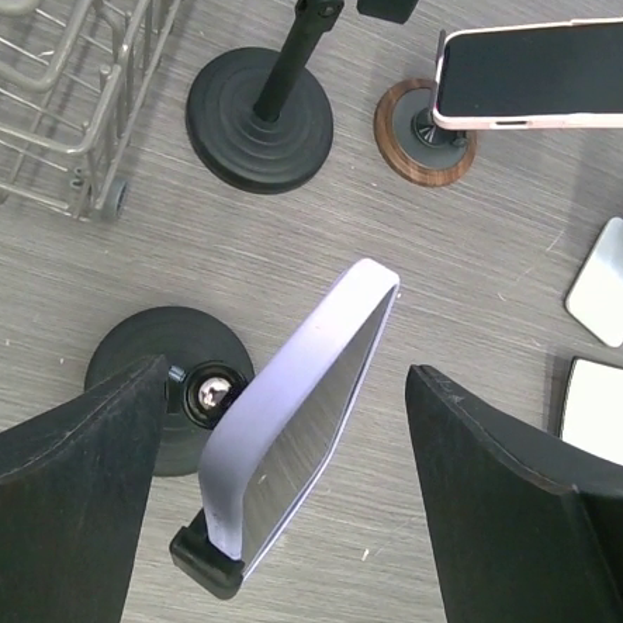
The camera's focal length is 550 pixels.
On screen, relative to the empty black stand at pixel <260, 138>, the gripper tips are lower.
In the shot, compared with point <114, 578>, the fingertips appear higher.
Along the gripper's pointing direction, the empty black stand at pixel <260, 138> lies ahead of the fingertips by 26.9 centimetres.
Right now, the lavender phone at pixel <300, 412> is 2.3 centimetres from the gripper tips.
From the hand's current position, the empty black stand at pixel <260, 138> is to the left.
